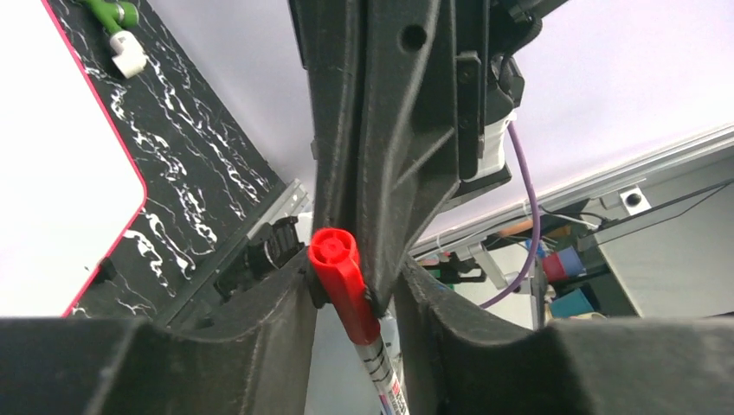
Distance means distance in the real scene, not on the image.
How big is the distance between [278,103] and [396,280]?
0.78 m

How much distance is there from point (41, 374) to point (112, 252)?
54.3 centimetres

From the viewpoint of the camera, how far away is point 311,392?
2.262 feet

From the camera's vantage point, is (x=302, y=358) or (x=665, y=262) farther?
(x=665, y=262)

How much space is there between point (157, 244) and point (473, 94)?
21.07 inches

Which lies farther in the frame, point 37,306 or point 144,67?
point 144,67

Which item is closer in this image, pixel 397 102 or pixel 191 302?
pixel 397 102

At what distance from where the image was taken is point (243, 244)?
69.3 cm

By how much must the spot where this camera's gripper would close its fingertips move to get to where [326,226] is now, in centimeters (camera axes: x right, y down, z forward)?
(-0.7, -1.3, -4.3)

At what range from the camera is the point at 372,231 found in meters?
0.10

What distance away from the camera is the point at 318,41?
0.391ft

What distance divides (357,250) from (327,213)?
0.01 metres

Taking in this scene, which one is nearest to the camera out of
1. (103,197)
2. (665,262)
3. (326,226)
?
(326,226)

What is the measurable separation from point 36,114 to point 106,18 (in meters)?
0.34

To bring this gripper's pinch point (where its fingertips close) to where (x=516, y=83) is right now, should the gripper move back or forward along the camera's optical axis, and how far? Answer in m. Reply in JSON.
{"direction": "forward", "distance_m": 0.107}

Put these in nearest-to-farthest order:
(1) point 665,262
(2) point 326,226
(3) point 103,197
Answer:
(2) point 326,226 < (3) point 103,197 < (1) point 665,262

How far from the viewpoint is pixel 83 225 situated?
413 mm

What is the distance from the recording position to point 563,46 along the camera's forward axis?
2.199 feet

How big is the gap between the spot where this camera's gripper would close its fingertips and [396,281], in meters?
0.03

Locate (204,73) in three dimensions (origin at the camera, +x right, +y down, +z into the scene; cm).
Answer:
(-33.2, -29.4, 79.2)

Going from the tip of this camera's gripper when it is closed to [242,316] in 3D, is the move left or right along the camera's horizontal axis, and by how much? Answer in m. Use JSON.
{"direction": "left", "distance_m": 0.023}

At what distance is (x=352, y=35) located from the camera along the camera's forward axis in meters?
0.12

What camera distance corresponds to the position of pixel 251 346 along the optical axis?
0.06 meters

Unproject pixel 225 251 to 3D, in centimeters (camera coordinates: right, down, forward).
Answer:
(-23.4, 7.0, 64.8)

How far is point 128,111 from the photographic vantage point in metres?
0.59

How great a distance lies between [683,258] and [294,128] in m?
3.02

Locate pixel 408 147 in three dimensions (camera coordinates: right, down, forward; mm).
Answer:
(17, -22, 131)
